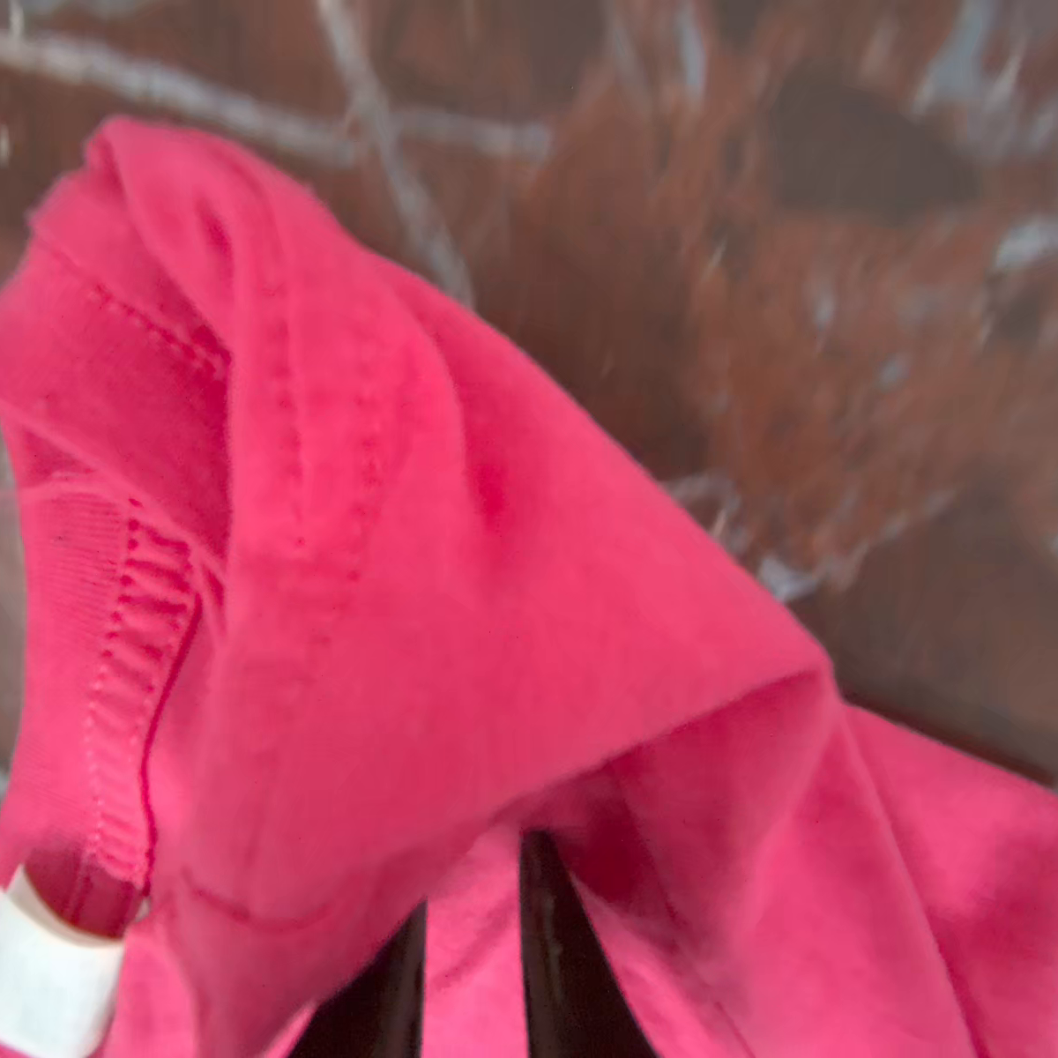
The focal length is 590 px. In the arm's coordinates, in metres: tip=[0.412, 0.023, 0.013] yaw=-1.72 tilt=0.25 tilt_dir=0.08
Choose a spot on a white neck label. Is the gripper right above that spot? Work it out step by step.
White neck label: pixel (44, 971)
Where the gripper would land: (465, 863)
Error right in the picture ≈ -0.072 m
Error up in the picture ≈ -0.022 m
Picture right, in the arm's axes = (cos(yaw), sin(yaw)) = (cos(-1.72), sin(-1.72)) = (-0.149, -0.989)
Picture up, in the arm's axes = (-sin(yaw), cos(yaw)) = (0.989, -0.149)
Move = error right × picture right + error up × picture up = -0.072 × (-0.149, -0.989) + (-0.022) × (0.989, -0.149) = (-0.011, 0.074) m
New position = tip + move = (0.412, 0.023) + (-0.011, 0.074) = (0.401, 0.097) m
Length of the move = √((-0.011)² + 0.074²) = 0.075 m
Lined up (within 0.02 m)? 0.075 ≥ 0.02, so no
